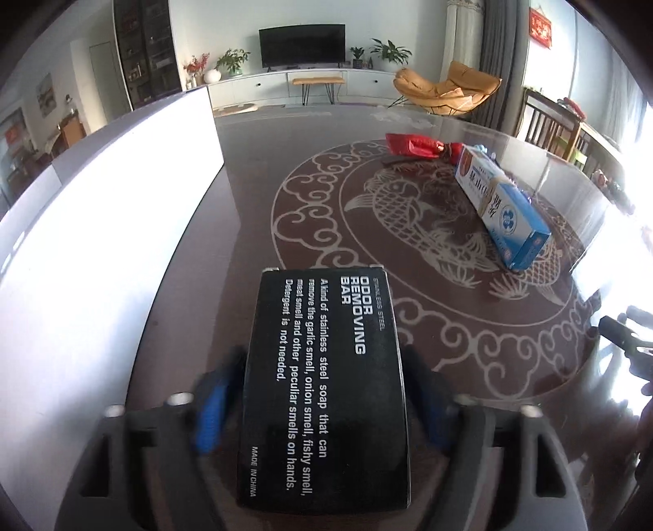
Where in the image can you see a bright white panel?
(102, 213)

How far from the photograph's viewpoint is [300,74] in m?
1.972

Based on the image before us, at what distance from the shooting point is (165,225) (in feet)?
0.564

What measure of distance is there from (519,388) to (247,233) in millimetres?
227

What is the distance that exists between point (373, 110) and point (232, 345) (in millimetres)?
483

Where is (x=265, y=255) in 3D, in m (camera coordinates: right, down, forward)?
(-0.040, -0.021, 0.180)

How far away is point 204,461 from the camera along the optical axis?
0.320 feet

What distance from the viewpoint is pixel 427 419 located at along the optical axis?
7.1 centimetres

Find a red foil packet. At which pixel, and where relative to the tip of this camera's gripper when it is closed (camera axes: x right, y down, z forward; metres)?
[412, 144], offset (0.109, -0.199, 0.120)

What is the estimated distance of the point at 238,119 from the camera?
398 millimetres

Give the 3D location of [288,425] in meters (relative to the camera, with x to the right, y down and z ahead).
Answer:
(-0.011, 0.048, 0.076)

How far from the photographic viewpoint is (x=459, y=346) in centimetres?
13.2

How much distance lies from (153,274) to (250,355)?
122 millimetres

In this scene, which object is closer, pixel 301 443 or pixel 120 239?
pixel 301 443

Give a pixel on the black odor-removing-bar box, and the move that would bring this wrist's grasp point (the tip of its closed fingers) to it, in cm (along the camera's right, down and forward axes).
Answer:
(327,388), offset (0.3, 0.2, -4.6)

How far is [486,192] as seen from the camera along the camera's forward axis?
7.16 inches

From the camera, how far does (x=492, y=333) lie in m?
0.135

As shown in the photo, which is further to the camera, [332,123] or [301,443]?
[332,123]

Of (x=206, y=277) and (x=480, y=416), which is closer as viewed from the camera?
(x=480, y=416)

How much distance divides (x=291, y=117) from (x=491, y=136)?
1.361ft
